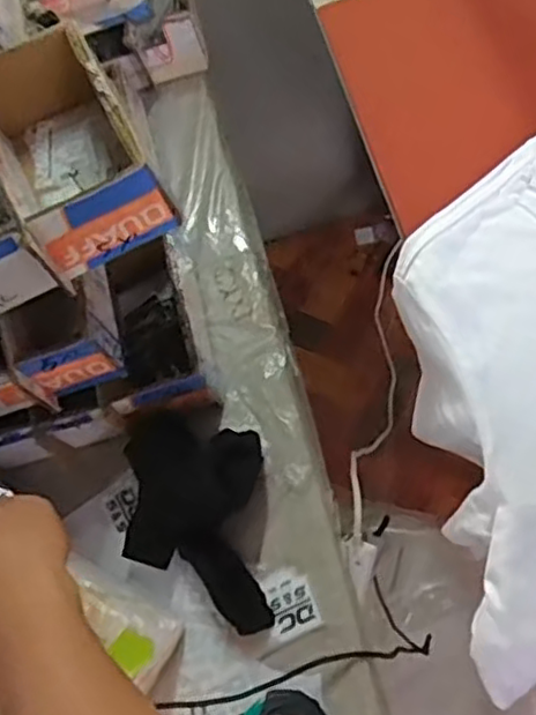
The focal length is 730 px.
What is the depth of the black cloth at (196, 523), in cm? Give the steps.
Edges: (230, 429), (243, 637)
Real span ≈ 16.1 cm
Span in pixels = sqrt((243 - 230)^2 + (637 - 429)^2) = 208 px
Depth = focal length * real span / span in pixels = 730 * 16.1 / 208 = 56.5 cm
